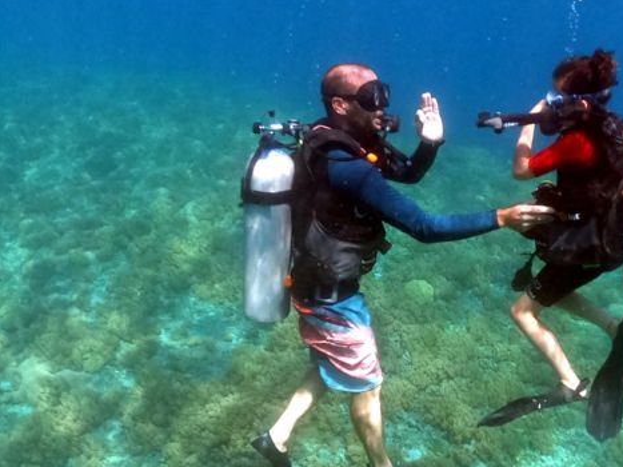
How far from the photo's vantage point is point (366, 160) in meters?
4.01

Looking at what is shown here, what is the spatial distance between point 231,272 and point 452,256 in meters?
3.68

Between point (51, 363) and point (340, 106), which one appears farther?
point (51, 363)

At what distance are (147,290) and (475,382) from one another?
4.90 metres

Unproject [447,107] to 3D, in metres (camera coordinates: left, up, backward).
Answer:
(-8.33, 7.71, -40.20)

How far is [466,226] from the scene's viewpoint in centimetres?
372

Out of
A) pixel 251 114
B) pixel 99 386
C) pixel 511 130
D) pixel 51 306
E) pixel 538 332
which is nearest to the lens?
pixel 538 332

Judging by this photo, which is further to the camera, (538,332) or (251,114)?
(251,114)

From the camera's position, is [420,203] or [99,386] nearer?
[99,386]

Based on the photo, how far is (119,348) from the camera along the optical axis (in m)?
8.91

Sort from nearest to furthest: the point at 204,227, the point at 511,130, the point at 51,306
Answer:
1. the point at 51,306
2. the point at 204,227
3. the point at 511,130

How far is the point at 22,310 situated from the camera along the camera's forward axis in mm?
9864

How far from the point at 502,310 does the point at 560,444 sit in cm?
268

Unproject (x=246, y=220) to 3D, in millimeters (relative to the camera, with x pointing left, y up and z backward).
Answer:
(436, 90, -4528)

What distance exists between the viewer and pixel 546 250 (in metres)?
4.69

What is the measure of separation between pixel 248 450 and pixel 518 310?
10.6ft

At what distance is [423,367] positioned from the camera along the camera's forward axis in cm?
830

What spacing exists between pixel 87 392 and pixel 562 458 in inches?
214

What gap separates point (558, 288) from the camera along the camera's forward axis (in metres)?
5.16

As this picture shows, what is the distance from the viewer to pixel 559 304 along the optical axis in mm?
5549

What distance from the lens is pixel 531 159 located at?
4.50m

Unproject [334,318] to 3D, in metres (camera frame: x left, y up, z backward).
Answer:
(-0.17, -0.60, -4.86)

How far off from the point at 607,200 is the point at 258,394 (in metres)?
4.74
